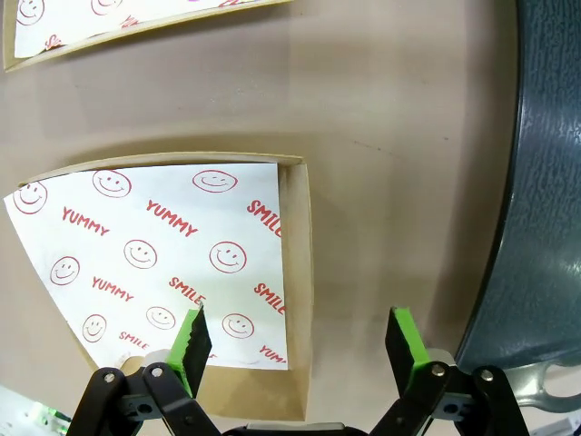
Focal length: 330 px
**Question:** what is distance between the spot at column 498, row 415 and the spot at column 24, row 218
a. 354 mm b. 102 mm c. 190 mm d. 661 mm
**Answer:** c.

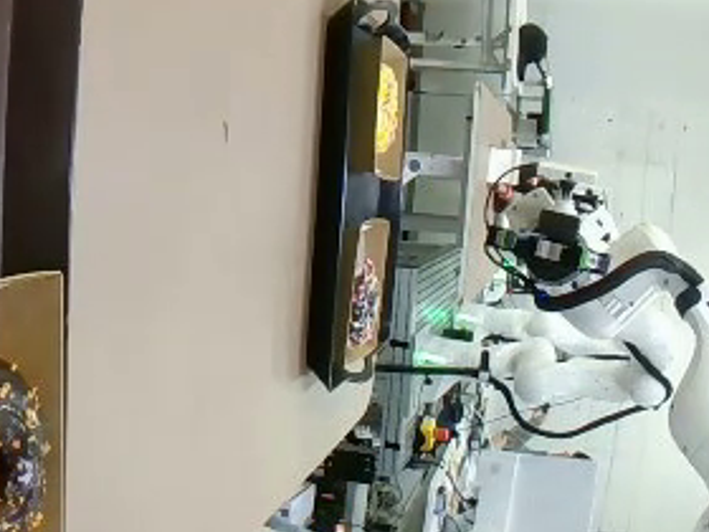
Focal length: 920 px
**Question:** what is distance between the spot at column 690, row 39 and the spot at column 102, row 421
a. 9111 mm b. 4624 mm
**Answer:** b.

